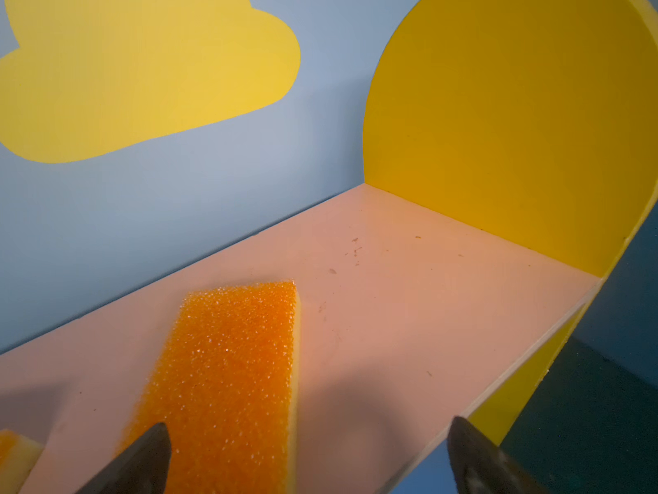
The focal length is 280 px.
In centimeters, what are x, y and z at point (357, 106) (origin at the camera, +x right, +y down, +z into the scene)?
(3.1, -14.7, 33.4)

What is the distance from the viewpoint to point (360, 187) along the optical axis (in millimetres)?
299

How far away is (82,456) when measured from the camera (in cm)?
11.5

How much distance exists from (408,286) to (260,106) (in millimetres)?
217

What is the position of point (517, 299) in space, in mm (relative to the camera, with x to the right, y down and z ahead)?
(107, 29, 166)

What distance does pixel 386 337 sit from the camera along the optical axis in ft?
0.51

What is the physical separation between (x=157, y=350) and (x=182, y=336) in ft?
0.08

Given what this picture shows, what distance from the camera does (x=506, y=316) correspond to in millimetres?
158

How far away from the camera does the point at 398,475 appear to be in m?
0.10

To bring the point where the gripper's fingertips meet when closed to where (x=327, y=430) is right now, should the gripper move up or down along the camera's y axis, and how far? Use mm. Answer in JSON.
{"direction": "down", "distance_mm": 18}

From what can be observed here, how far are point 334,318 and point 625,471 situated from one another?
0.56 metres

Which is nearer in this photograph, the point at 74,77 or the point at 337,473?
the point at 337,473

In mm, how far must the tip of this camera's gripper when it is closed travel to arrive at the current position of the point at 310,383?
48

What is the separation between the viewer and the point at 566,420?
0.47 m

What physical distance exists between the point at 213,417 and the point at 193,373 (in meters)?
0.03

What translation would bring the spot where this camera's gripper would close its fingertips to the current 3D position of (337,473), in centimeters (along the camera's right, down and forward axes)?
(1.2, 2.7, 1.7)

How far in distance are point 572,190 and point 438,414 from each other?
5.37 inches

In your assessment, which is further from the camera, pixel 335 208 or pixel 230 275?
pixel 335 208

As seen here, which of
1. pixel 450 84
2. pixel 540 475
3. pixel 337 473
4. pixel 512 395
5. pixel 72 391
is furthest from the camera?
pixel 540 475

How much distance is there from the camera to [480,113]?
191mm

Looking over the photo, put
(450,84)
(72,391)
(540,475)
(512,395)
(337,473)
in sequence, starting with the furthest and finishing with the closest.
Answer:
(540,475) → (512,395) → (450,84) → (72,391) → (337,473)

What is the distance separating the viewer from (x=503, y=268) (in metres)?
0.19

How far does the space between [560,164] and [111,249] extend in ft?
1.18

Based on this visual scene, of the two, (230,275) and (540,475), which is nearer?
(230,275)

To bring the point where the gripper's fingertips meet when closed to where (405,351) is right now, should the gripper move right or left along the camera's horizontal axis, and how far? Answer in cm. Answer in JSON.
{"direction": "right", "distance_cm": 4.8}

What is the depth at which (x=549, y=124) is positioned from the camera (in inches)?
6.51

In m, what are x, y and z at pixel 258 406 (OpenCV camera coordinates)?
(-0.032, 0.067, 0.117)
